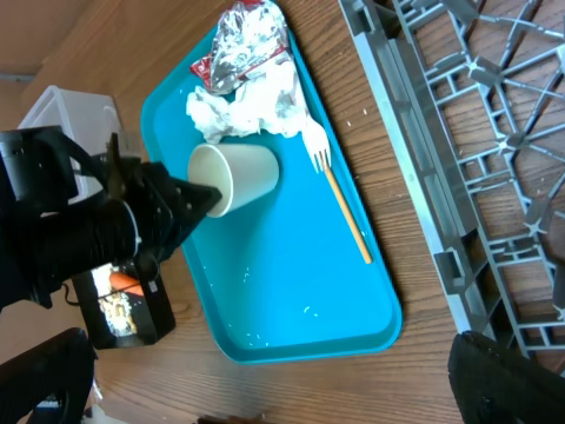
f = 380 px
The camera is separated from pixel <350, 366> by 17.4 in.
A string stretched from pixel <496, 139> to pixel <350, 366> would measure 11.3 in.
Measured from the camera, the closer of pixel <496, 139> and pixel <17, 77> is pixel <496, 139>.
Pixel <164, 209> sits 13.5 in from the camera.
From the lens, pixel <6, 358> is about 32.0 in away.
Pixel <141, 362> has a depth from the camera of 29.2 in.
